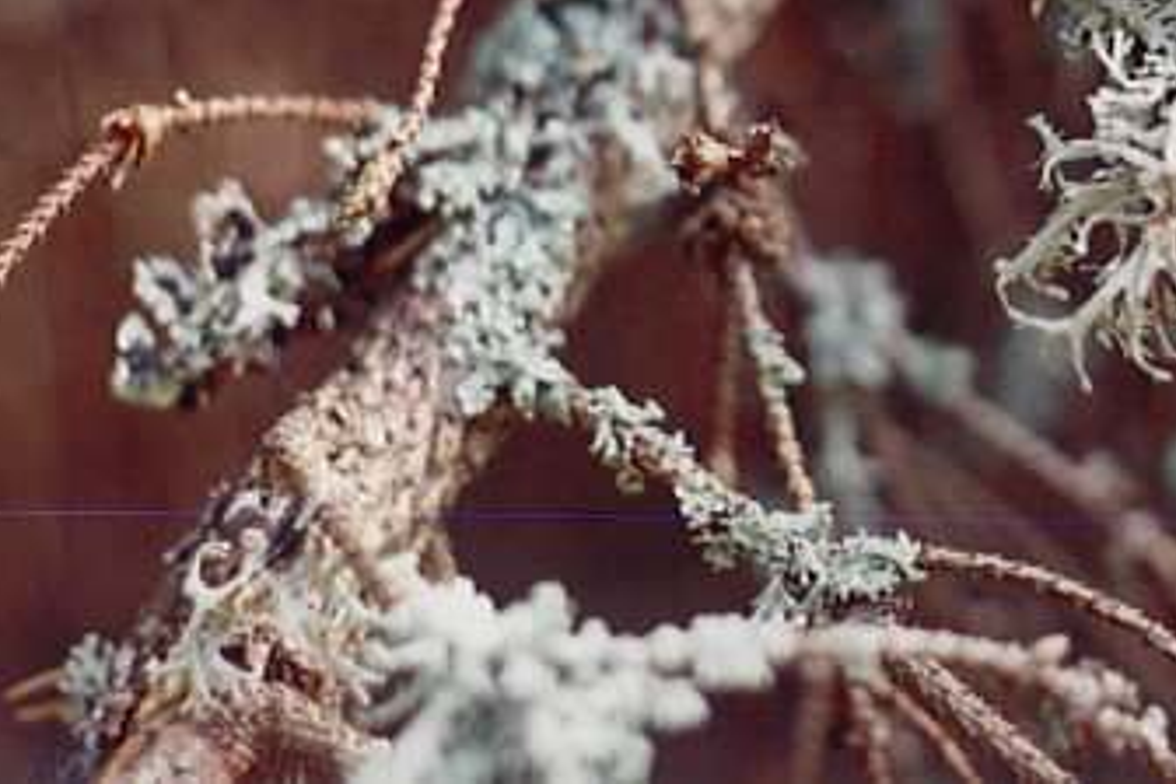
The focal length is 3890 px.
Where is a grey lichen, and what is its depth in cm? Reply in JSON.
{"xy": [222, 299], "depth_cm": 28.8}
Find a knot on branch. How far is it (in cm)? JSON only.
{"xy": [736, 194], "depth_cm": 29.6}
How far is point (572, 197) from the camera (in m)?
0.300
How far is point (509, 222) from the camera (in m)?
0.294
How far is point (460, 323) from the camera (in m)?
0.284
